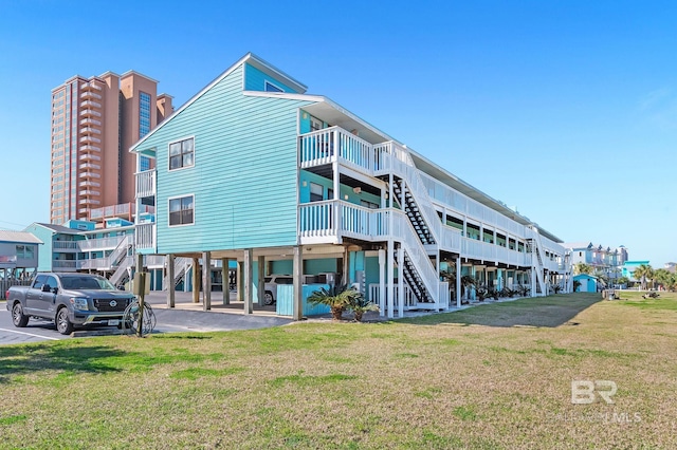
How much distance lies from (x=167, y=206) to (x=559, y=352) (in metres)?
18.1

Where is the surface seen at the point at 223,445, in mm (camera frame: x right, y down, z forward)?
(-1100, 2114, 4512)

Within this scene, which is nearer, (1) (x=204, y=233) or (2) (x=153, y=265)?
(1) (x=204, y=233)

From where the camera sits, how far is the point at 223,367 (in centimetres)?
828

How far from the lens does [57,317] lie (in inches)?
528

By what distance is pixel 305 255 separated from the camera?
22891 mm

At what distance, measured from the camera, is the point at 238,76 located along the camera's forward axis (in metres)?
19.8

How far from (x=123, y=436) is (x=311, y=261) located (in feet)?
63.4

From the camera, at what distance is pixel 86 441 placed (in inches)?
181

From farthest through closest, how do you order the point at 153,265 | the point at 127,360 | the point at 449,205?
the point at 153,265 → the point at 449,205 → the point at 127,360

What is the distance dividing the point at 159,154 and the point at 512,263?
2544 centimetres

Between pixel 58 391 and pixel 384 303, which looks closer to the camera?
pixel 58 391

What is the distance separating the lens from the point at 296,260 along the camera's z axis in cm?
1723

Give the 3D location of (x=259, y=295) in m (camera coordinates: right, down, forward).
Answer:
(-4.05, 3.61, 24.17)

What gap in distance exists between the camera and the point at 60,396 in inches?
245

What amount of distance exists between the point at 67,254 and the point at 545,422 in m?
68.0

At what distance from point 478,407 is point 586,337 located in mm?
8479

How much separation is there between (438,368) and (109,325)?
10.9m

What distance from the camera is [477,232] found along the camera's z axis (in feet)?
126

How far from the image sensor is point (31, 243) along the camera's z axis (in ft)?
150

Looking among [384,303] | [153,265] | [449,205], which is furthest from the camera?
[153,265]

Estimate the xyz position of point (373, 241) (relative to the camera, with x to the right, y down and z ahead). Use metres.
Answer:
(1.34, 0.62, 17.83)
